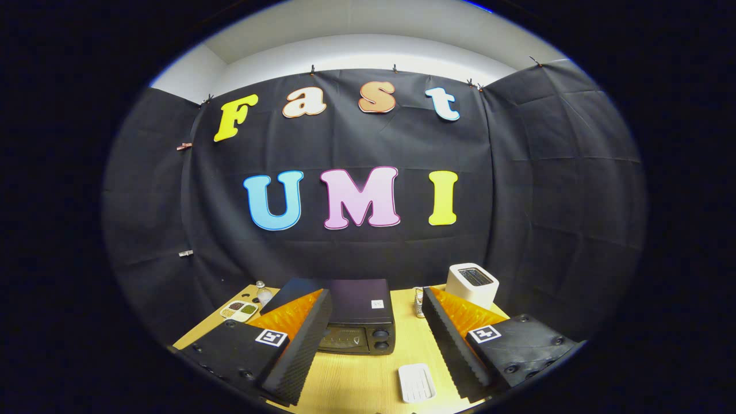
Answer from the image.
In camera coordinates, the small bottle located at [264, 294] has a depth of 487 millimeters.
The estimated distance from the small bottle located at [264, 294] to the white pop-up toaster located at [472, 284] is 654 millimeters.
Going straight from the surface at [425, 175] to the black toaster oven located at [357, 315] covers 741 millimeters.
